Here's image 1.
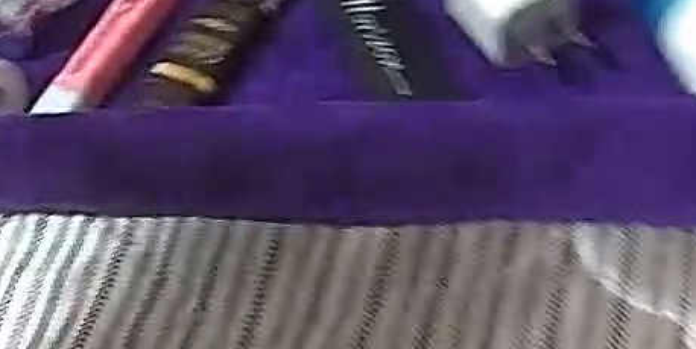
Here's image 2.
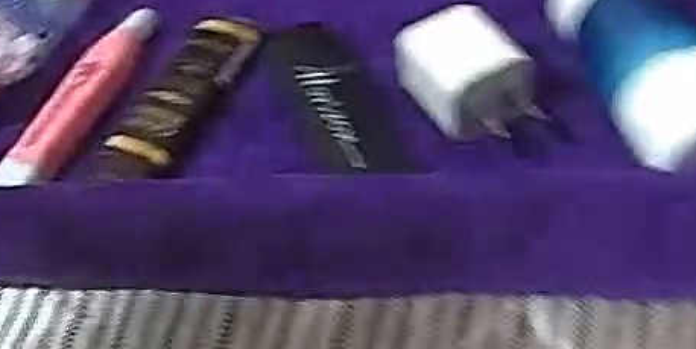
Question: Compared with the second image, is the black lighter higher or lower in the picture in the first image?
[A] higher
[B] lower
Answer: [A]

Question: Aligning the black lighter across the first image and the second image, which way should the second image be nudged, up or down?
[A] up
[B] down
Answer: [A]

